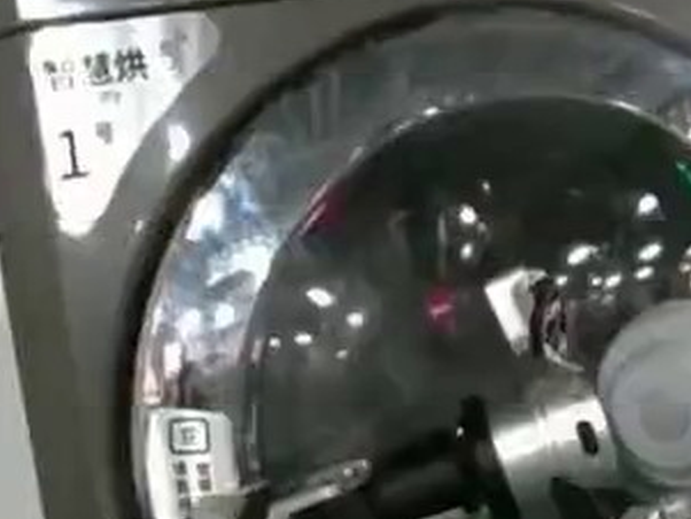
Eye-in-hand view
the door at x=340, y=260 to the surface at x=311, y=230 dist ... 0.03 metres
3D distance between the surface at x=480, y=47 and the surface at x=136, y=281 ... 0.29 metres
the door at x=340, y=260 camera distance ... 0.52 metres
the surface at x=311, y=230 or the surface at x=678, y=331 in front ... the surface at x=678, y=331
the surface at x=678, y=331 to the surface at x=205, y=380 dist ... 0.29 metres
